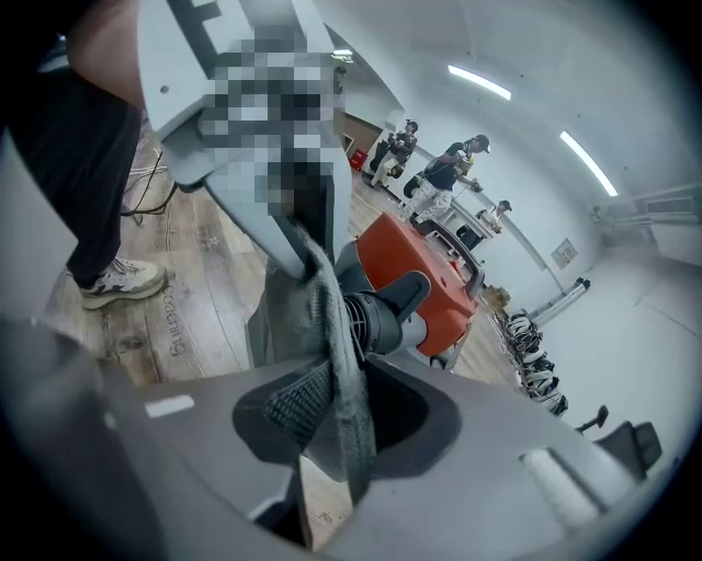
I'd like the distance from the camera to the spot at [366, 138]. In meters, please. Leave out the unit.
4.282
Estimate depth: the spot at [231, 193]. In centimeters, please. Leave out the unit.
7.5
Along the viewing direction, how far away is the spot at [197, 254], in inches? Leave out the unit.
17.4
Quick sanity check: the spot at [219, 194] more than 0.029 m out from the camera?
yes
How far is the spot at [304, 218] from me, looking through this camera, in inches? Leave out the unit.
5.5
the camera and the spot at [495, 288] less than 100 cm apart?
no
